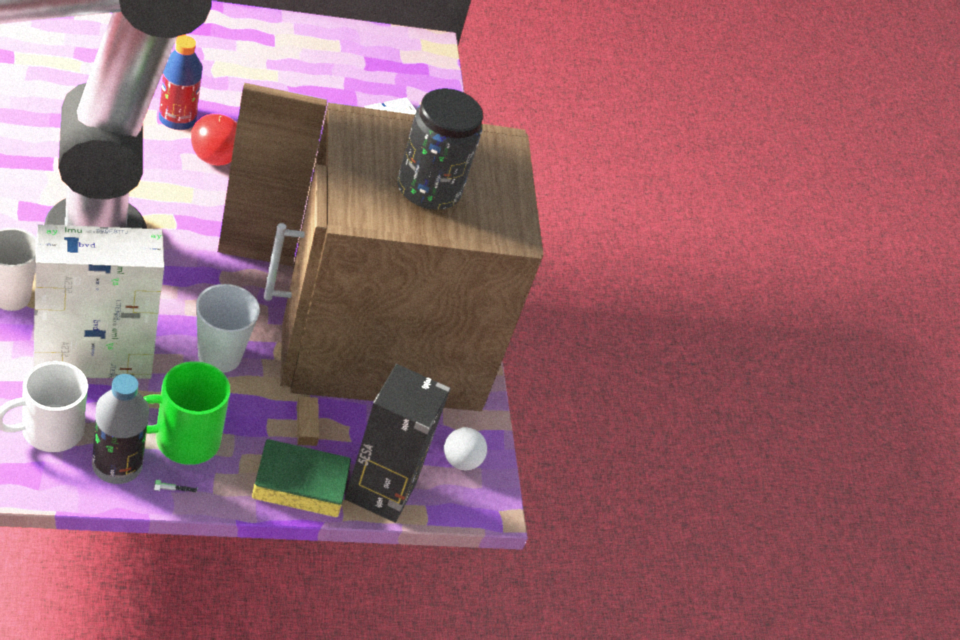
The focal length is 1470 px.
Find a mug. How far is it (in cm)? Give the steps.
Pixel: (186, 427)
Opposite edges: (174, 461), (193, 361)
Span in the image = sqrt((193 - 174)^2 + (461 - 361)^2) = 102 px
True span: about 13.0 cm
Distance from the camera = focal length * true span / span in the image = 1470 * 13.0 / 102 = 187.4 cm
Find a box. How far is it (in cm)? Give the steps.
Pixel: (98, 298)
Opposite edges: (35, 299), (159, 305)
Span in the image = sqrt((159 - 35)^2 + (305 - 299)^2) = 124 px
True span: about 15.0 cm
Distance from the camera = focal length * true span / span in the image = 1470 * 15.0 / 124 = 177.8 cm
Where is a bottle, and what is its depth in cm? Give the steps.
Pixel: (120, 432)
Opposite edges: (95, 426), (146, 431)
Span in the image = sqrt((146 - 95)^2 + (431 - 426)^2) = 51 px
True span: about 6.0 cm
Distance from the camera = focal length * true span / span in the image = 1470 * 6.0 / 51 = 172.9 cm
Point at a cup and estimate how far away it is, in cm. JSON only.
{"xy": [225, 315], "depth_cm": 198.4}
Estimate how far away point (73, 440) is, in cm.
183.9
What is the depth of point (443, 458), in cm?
197.5
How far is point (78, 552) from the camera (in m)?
2.548
